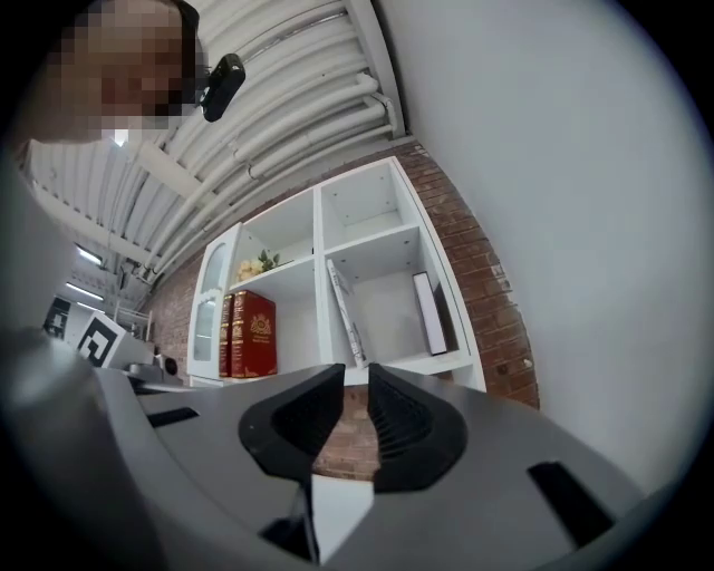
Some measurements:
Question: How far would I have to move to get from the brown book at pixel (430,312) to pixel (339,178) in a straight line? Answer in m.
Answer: 0.536 m

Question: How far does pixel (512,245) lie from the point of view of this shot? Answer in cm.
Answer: 45.6 cm

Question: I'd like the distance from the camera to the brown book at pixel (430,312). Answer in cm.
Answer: 29.7 cm

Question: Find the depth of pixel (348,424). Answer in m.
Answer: 0.533 m

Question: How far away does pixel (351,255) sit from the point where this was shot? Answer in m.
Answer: 0.468 m

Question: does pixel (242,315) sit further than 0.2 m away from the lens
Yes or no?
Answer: Yes

